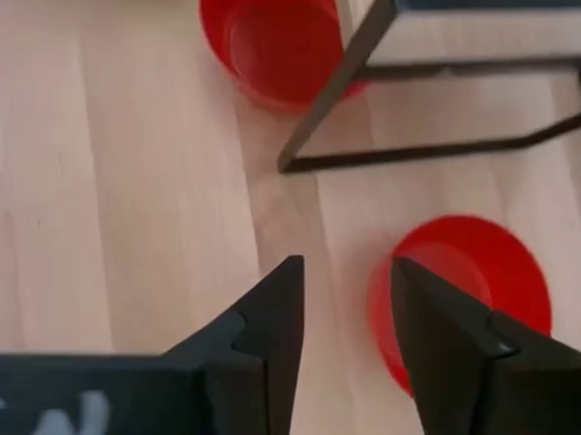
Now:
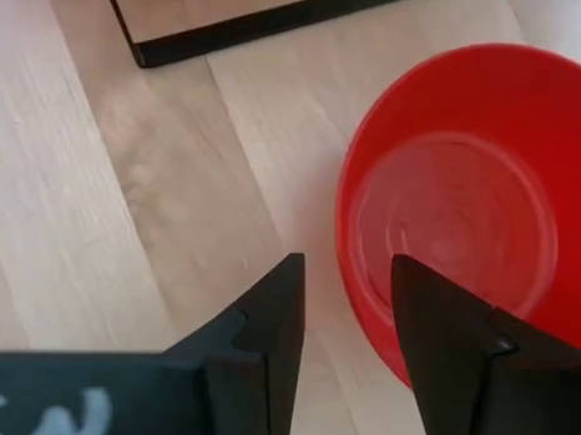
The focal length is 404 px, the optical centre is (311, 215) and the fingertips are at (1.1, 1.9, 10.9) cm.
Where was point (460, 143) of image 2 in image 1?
[448, 256]
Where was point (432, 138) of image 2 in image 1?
[435, 245]
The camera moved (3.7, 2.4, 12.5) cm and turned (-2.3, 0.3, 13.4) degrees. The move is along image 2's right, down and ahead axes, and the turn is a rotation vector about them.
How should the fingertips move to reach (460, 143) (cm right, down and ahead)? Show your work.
Match in image 1: (448, 256)
Lens distortion: small
With the camera's turn undone = (448, 256) rotated by (2.3, -0.3, -13.4) degrees = (449, 207)
Disparity in y = 207 − 143 = 64 px
Pixels from centre = 207 − 215 = -8 px
Depth = (focal length × move down − pixels from centre × move ahead) / disparity = (404 × 2.4 − (-8) × 12.5) / 64 = (969.6 − (-100)) / 64 = 1069.6 / 64 = 16.7 cm
Right of the camera = (x − centre x) × depth / focal length = (460 − 311) × 16.7 / 404 = 6.2 cm
Down from the camera = (y − centre y) × depth / focal length = (143 − 215) × 16.7 / 404 = -3.0 cm
From the fingertips = (right, down, depth) − fingertips = (6.2, -3.0, 16.7) − (1.1, 1.9, 10.9) = (5.1, -4.9, 5.8) cm
If I closed now, would that point be between the fingertips? no
